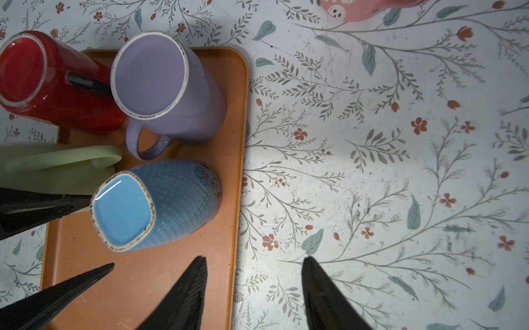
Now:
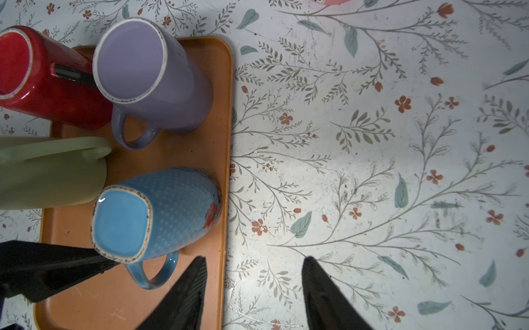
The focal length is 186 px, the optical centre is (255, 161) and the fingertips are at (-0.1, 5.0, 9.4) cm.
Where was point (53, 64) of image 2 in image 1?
[67, 72]
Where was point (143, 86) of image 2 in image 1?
[163, 103]
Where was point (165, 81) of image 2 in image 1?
[184, 97]
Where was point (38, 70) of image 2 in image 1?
[52, 78]
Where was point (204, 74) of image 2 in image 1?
[218, 84]
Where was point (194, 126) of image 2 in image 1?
[206, 137]
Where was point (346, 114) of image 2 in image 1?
[361, 132]
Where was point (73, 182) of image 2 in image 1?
[82, 191]
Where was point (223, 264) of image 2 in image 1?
[233, 279]
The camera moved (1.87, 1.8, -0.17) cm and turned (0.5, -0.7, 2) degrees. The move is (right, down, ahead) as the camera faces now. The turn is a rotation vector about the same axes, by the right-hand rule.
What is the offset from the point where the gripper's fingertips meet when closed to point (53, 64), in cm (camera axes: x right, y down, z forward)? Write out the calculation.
Match in image 1: (67, 72)
Lens distortion: small
With the camera's turn undone = (67, 72) rotated by (-0.5, 0.7, -2) degrees = (69, 82)
Shift in y = 82 - 64 = 18 px
Pixels from centre = 82 - 161 = -79 px
Depth = (focal length · move down - pixels from centre · move ahead) / shift = (186 · 1.8 - (-79) · (-0.17)) / 18 = (334.8 - 13.43) / 18 = 321.37 / 18 = 17.9 cm
Right of the camera ≈ -19.5 cm
Down from the camera ≈ -8.8 cm
From the fingertips = (right, down, depth) - fingertips = (-19.5, -8.8, 17.9) - (-0.1, 5.0, 9.4) = (-19.4, -13.8, 8.5) cm
Between the fingers? no
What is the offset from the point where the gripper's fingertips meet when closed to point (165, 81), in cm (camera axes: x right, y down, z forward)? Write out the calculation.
Match in image 1: (184, 97)
Lens distortion: small
With the camera's turn undone = (184, 97) rotated by (-0.5, 0.7, -2) degrees = (185, 102)
Shift in y = 102 - 81 = 21 px
Pixels from centre = 102 - 161 = -59 px
Depth = (focal length · move down - pixels from centre · move ahead) / shift = (186 · 1.8 - (-59) · (-0.17)) / 21 = (334.8 - 10.03) / 21 = 324.77 / 21 = 15.5 cm
Right of the camera ≈ -7.5 cm
Down from the camera ≈ -6.3 cm
From the fingertips = (right, down, depth) - fingertips = (-7.5, -6.3, 15.5) - (-0.1, 5.0, 9.4) = (-7.4, -11.3, 6.1) cm
Between the fingers? no
